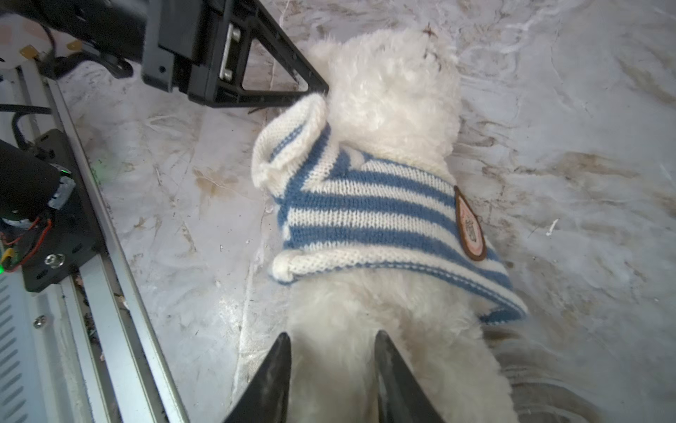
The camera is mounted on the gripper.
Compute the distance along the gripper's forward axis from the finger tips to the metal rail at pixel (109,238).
0.146 m

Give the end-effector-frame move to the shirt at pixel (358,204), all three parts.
0.013 m to the right, then 0.039 m up, then 0.038 m forward

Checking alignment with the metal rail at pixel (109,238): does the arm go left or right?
Left

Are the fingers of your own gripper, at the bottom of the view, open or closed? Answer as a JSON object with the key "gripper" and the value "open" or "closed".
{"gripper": "open"}

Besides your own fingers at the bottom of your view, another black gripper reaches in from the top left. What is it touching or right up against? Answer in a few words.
the fluffy stuffed toy

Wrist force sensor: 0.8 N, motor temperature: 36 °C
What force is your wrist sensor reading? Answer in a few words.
0.8 N

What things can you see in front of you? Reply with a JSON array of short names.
["white fluffy stuffed toy", "blue and white striped knitted sweater", "black robot gripper", "metal rails", "marbled surface", "black gripper fingertips"]

